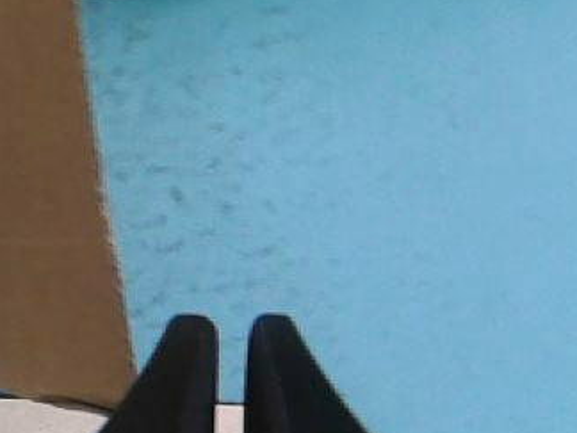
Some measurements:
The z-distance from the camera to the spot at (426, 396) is 0.29m.
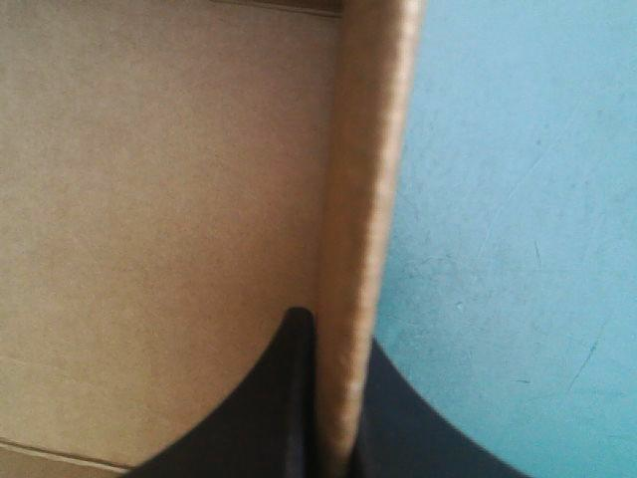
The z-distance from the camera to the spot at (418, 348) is 0.25m.
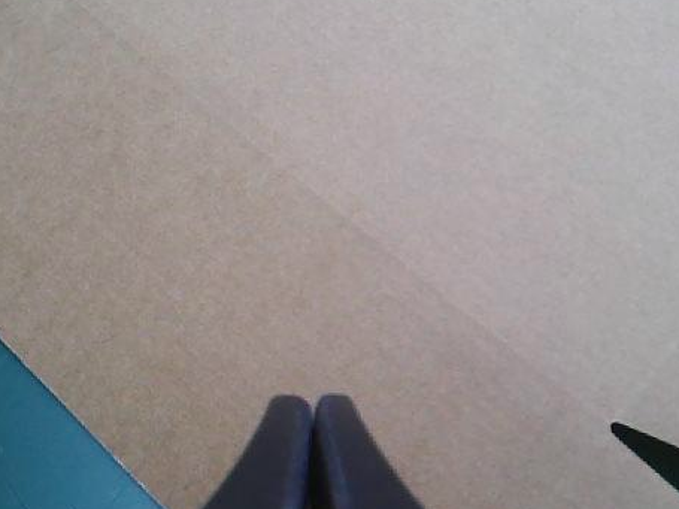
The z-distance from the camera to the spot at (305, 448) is 0.10m.
